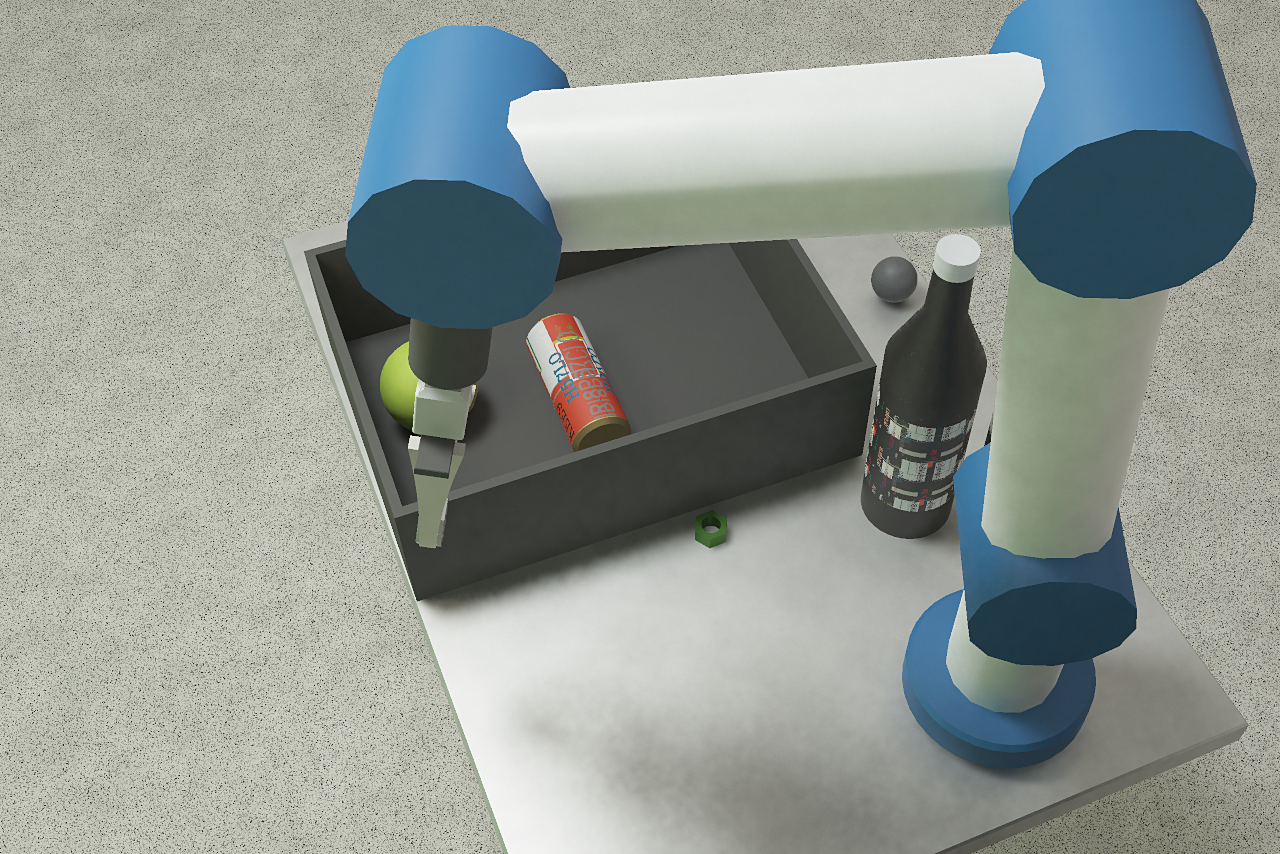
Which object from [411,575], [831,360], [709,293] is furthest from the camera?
[709,293]

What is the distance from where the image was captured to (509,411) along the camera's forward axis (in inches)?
52.12

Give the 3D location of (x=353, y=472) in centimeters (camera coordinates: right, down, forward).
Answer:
(-40.6, 6.4, 211.2)

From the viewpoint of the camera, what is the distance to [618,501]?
1.206m

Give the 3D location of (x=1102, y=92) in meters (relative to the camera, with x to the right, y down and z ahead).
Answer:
(0.205, -0.148, 0.660)

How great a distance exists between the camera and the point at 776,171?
0.710m

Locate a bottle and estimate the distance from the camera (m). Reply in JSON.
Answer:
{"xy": [926, 402], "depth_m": 1.095}

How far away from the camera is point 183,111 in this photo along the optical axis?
2.599 meters

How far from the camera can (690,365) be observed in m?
1.352

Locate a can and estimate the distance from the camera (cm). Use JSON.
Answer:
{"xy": [576, 382], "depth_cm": 127.5}

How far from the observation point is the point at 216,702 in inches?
74.57

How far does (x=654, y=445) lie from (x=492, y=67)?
461mm

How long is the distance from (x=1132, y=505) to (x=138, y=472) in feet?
4.572

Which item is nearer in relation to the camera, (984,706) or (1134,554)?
(984,706)

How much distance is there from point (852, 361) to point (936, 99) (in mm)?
537

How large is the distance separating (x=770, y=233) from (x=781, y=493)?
0.553 meters

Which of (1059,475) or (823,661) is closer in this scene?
(1059,475)

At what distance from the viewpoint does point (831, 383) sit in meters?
1.191

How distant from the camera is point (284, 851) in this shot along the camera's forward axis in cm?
177.1
